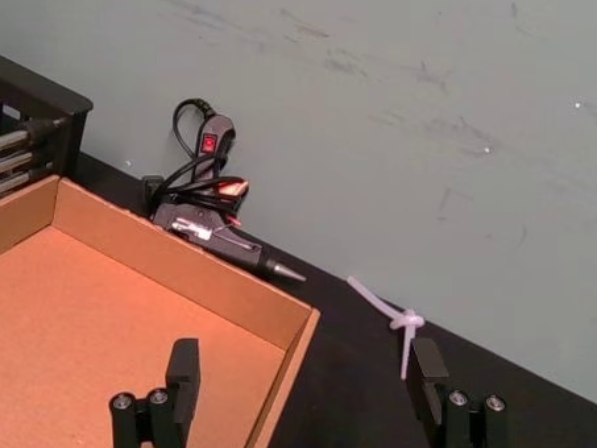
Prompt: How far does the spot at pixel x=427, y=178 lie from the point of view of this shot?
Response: 38.8 centimetres

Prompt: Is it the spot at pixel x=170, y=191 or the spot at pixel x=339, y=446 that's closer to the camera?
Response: the spot at pixel x=339, y=446

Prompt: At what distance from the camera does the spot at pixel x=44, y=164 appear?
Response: 33.8 centimetres

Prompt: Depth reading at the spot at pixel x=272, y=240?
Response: 44.9 centimetres

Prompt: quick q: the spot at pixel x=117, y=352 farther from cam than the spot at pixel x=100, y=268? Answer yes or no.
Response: no

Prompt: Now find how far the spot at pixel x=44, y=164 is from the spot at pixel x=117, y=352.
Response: 13.7 centimetres

